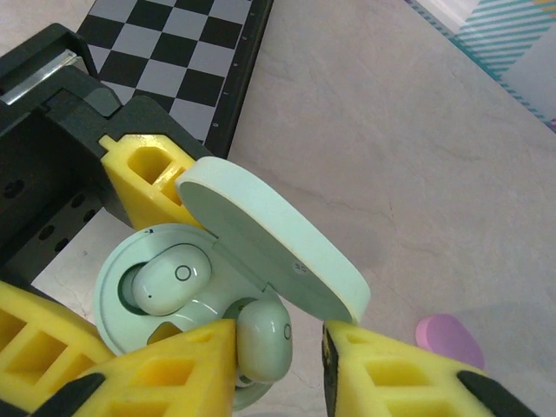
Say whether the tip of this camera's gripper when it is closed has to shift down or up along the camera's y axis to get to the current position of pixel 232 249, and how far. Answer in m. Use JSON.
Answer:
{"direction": "up", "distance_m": 0.023}

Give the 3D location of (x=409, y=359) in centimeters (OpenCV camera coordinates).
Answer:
(2.8, 3.0, 6.9)

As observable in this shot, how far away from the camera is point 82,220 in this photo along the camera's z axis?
0.142 metres

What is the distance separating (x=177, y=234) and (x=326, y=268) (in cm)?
4.5

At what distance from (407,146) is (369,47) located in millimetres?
154

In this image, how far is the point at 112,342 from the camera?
0.276 ft

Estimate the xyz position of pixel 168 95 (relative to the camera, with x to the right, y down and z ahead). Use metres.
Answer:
(-0.103, -0.112, 0.333)

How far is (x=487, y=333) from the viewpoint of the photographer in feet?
1.068

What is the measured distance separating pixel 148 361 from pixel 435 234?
34.9 centimetres

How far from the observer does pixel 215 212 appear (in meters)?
0.088

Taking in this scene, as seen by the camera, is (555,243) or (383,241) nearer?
(383,241)

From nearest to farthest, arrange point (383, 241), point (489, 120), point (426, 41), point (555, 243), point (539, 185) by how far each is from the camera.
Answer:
point (383, 241) → point (555, 243) → point (539, 185) → point (489, 120) → point (426, 41)

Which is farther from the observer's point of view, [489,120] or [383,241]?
[489,120]

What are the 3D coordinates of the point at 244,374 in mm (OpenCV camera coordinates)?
(-8, 44, 91)

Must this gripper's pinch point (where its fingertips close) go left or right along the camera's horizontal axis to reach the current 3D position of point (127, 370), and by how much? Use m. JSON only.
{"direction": "left", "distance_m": 0.030}

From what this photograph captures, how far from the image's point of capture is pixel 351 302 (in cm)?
7.7

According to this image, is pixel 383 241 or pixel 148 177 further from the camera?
pixel 383 241

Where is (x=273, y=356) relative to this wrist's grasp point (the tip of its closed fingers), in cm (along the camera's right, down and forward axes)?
(-0.2, 0.1, -0.9)

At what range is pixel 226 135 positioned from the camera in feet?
1.067

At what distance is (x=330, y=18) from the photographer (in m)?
0.461

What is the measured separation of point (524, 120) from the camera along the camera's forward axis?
1.426ft

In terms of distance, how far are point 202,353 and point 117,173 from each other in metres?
0.057

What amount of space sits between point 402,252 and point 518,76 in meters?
0.315

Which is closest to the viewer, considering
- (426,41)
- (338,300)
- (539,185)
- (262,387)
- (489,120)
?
(338,300)

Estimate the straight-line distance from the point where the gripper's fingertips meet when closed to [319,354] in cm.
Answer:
23.0

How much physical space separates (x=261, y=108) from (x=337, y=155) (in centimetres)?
10.2

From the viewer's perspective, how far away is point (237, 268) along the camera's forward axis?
0.330 ft
